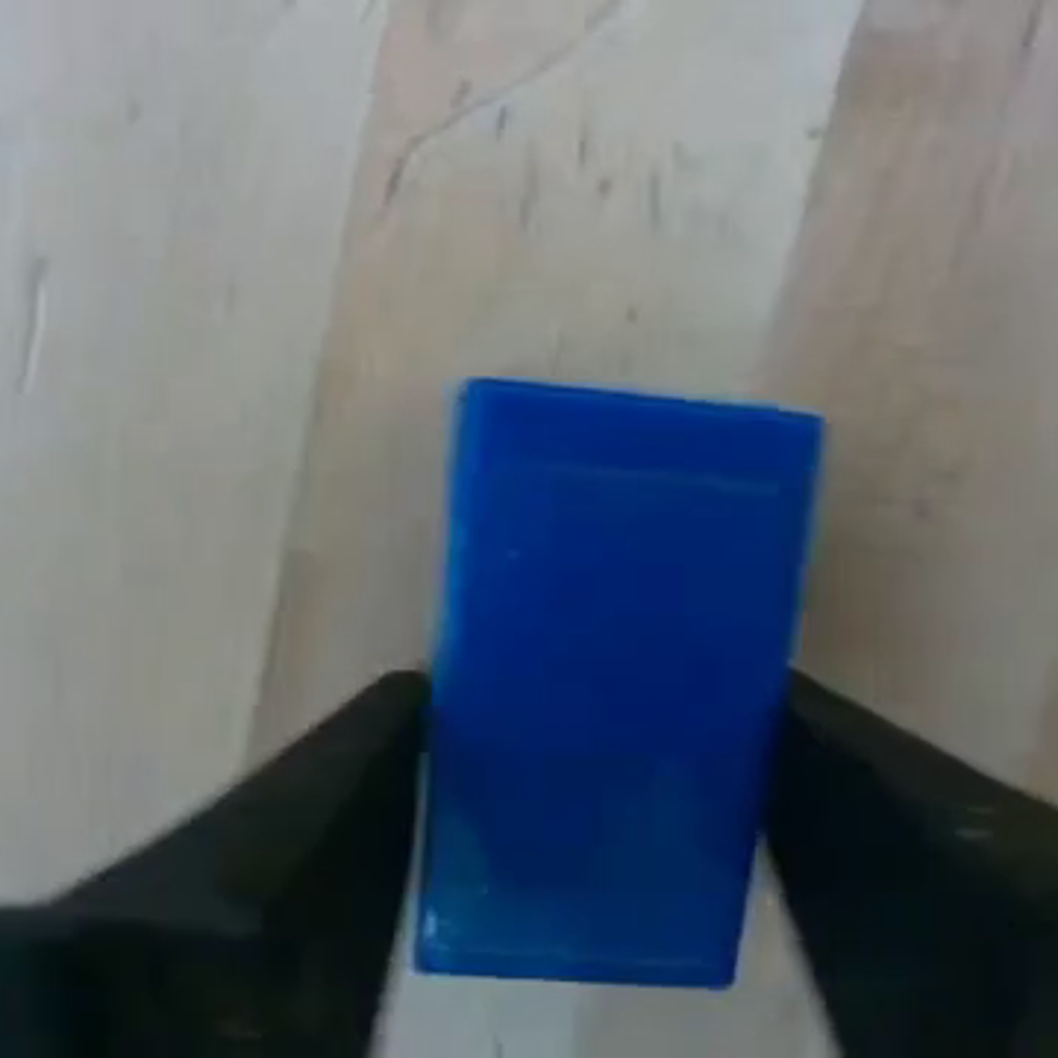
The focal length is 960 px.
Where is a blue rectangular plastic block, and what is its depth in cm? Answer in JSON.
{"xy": [630, 498], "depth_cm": 9.0}
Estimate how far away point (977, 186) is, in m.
0.094
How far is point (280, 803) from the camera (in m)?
0.071
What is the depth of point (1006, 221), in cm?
9.5
